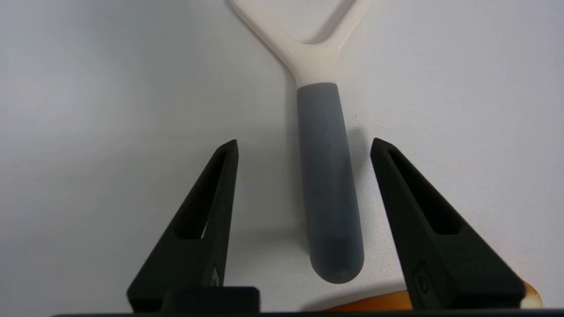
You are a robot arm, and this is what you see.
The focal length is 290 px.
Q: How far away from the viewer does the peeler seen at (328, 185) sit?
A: Approximately 11.6 cm.
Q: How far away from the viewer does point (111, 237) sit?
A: Approximately 13.4 cm.
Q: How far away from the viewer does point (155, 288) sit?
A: Approximately 6.6 cm.
